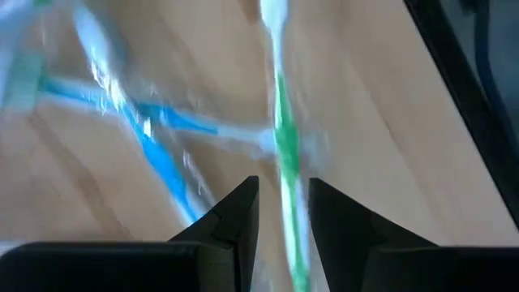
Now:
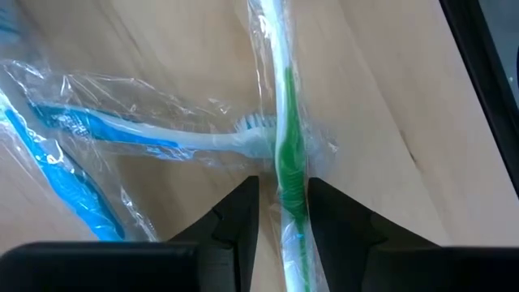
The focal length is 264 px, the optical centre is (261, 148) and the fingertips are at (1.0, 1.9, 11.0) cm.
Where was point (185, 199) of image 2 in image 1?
[226, 171]
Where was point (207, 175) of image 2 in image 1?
[239, 157]
